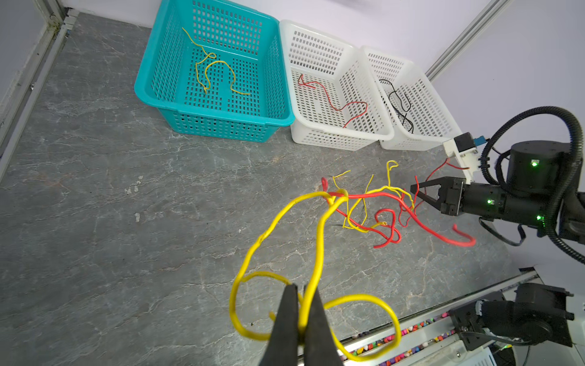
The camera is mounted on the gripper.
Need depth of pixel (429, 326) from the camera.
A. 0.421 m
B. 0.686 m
A. 0.421 m
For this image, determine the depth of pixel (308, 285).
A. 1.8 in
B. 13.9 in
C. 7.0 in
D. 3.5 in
D. 3.5 in
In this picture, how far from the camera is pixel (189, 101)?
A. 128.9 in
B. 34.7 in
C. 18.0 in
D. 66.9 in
C. 18.0 in
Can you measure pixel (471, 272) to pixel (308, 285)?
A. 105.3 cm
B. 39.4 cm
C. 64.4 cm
C. 64.4 cm
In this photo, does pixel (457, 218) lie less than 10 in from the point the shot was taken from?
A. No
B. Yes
A. No
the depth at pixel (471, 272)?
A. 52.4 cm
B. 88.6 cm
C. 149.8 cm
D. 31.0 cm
A. 52.4 cm
